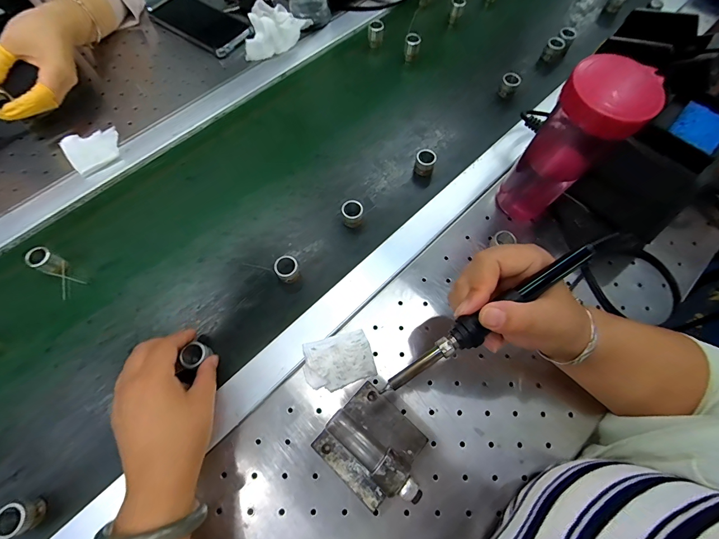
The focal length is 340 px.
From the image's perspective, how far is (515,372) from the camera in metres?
0.35

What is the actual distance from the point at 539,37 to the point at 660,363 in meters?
0.67

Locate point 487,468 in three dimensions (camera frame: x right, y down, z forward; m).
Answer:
(0.121, 0.187, 0.318)

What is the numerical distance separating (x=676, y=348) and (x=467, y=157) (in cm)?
30.8

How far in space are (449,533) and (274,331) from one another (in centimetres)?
24.8

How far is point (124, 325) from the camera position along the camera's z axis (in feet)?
1.20

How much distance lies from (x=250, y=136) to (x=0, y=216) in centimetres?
31.5

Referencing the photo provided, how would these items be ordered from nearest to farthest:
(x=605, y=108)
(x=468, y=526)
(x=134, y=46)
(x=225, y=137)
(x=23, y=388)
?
(x=605, y=108), (x=468, y=526), (x=23, y=388), (x=225, y=137), (x=134, y=46)

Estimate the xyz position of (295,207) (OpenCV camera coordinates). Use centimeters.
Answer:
(-8.0, -7.8, 42.5)

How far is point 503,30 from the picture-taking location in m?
0.72

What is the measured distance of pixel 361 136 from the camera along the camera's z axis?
1.574 feet

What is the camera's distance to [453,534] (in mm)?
298

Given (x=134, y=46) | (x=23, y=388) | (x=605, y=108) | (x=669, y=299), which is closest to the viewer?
(x=605, y=108)

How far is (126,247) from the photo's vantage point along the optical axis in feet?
1.32

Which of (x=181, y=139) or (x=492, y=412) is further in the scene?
(x=181, y=139)

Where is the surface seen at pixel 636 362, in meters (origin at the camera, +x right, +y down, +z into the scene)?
(0.230, 0.077, 0.281)

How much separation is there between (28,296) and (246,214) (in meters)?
0.25

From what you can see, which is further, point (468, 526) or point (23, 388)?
point (23, 388)

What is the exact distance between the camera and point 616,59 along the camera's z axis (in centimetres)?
27.0

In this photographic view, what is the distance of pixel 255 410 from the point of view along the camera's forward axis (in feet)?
1.09

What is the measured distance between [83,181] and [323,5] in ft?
1.46

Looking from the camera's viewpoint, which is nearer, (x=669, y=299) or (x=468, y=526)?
(x=468, y=526)

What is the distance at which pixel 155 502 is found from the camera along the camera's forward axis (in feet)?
0.78
